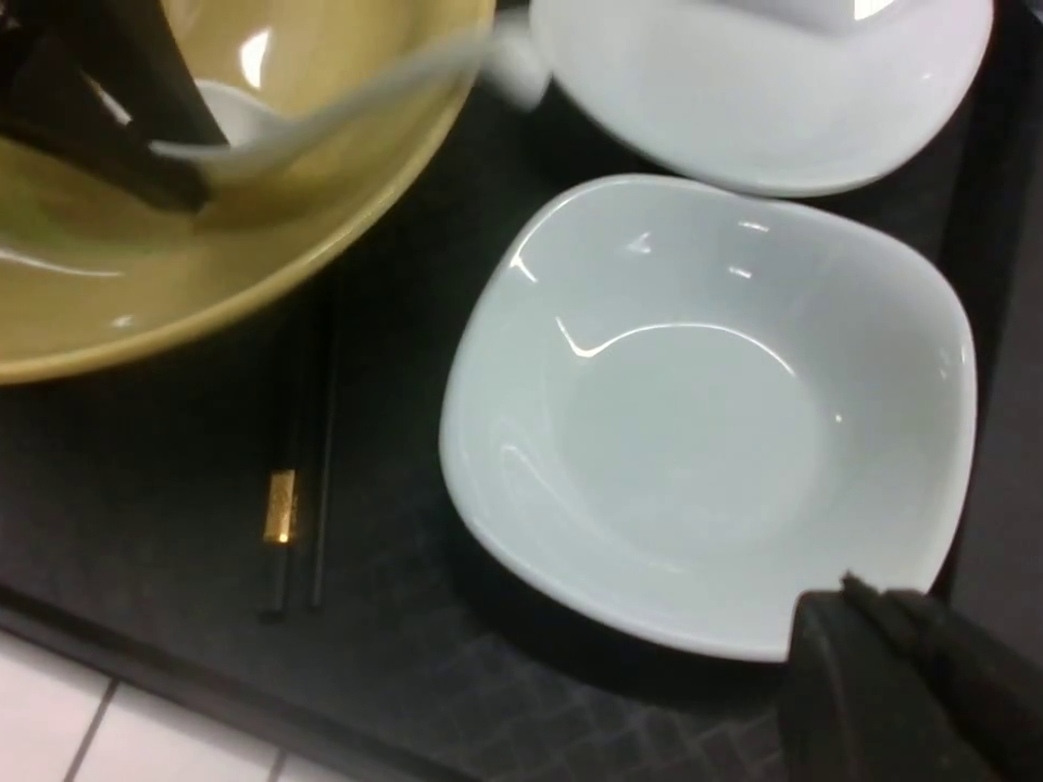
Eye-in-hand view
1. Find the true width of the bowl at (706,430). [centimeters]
about 12.8 centimeters
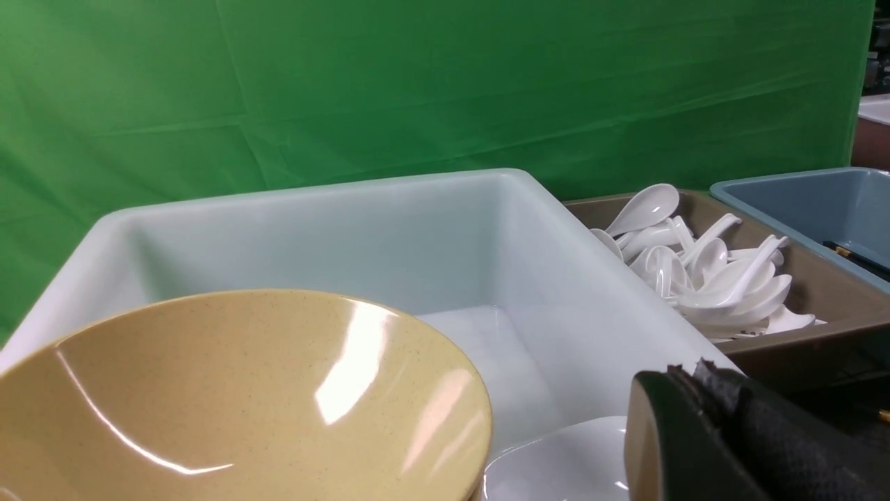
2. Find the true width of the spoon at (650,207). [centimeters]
about 3.7 centimeters
